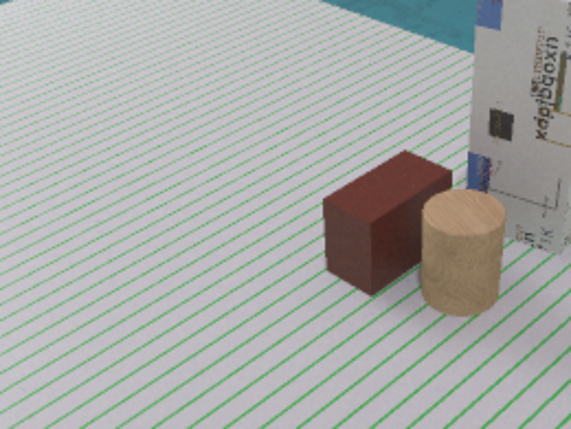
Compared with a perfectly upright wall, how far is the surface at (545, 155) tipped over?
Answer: 0°.
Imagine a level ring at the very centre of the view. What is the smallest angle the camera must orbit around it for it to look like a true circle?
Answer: 55°.
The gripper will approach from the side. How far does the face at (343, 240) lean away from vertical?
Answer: 0°.
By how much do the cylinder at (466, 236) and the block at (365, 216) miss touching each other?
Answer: 0.5 in.
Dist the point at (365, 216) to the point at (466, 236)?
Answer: 2.5 in.
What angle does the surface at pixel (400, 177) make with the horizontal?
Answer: 0°.
